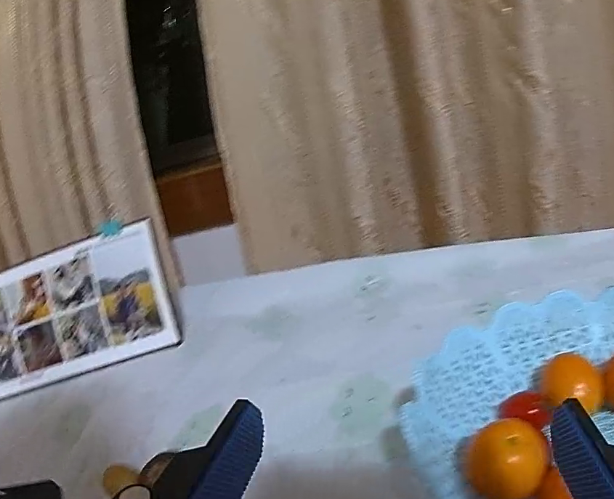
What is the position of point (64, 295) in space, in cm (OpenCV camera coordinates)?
(-28.5, 4.5, 46.2)

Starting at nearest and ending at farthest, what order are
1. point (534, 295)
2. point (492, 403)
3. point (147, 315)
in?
point (492, 403) < point (534, 295) < point (147, 315)

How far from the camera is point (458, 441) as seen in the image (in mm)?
197

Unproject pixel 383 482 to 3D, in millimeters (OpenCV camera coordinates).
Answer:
(37, 126, 217)

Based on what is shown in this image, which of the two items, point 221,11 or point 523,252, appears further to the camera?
point 221,11

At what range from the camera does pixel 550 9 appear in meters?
0.62

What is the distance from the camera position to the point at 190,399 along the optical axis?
355mm

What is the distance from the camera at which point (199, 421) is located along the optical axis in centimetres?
32.0

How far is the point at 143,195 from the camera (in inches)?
30.80

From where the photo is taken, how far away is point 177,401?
0.36m

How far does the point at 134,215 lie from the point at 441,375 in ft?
2.23

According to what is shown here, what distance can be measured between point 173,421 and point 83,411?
0.400 ft

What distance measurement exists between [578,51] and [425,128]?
344 millimetres

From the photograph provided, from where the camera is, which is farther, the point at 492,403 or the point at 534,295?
the point at 534,295

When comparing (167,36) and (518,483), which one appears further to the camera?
(167,36)

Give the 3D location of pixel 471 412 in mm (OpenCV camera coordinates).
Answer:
(88, 89, 219)

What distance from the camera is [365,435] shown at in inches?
10.28

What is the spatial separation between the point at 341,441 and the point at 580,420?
19.9 cm

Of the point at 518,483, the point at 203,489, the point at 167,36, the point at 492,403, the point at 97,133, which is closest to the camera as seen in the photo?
the point at 203,489

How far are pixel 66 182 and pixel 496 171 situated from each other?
75.4cm

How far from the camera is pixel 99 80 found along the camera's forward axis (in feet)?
2.31

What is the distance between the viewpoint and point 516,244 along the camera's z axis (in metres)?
0.49

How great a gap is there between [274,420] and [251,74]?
58.8 centimetres
